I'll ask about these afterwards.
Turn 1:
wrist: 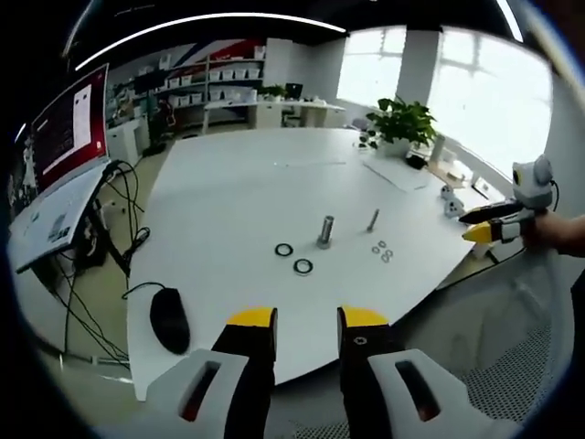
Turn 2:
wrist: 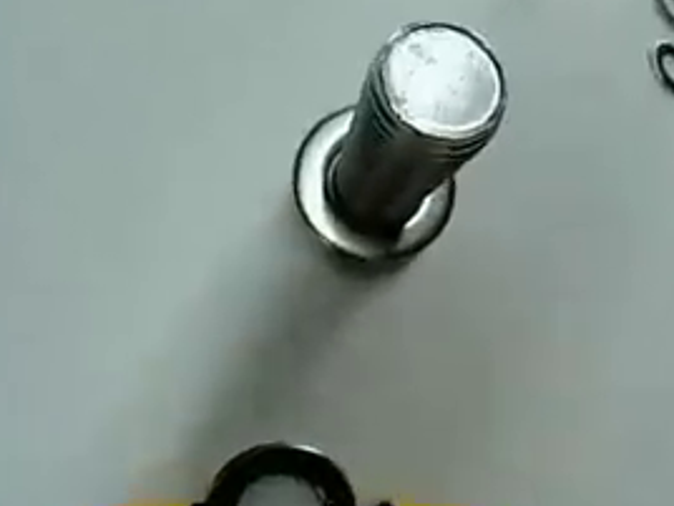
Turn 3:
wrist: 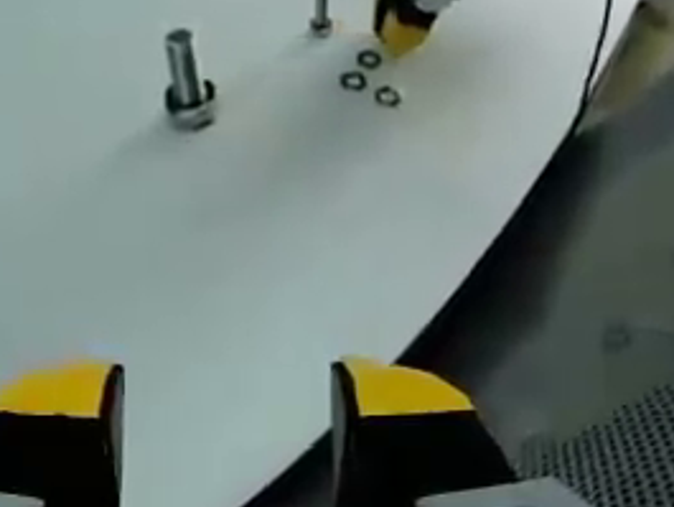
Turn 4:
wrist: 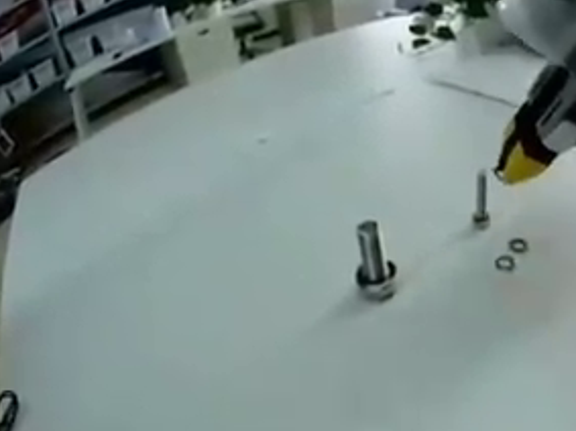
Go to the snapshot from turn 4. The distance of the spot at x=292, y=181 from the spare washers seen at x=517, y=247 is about 294 millimeters.
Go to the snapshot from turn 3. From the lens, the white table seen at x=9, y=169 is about 317 millimeters away.
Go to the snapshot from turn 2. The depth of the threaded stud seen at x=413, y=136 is 67 millimeters.
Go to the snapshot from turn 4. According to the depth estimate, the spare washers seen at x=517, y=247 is 360 millimeters from the camera.
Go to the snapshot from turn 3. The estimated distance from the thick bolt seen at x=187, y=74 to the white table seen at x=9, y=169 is 144 millimeters.
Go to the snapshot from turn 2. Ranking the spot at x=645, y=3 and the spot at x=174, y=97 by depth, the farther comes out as the spot at x=645, y=3.
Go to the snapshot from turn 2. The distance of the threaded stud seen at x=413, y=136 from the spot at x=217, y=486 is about 94 millimeters.
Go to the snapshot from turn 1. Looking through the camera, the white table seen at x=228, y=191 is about 512 millimeters away.
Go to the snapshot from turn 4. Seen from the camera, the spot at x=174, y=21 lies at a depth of 3285 millimeters.
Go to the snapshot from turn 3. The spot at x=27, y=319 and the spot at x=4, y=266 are 42 millimeters apart.
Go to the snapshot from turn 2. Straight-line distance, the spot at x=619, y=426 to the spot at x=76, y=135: 170 millimeters.
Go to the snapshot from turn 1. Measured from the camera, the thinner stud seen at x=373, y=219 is 423 millimeters away.
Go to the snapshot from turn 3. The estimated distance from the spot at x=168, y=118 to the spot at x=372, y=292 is 184 millimeters.
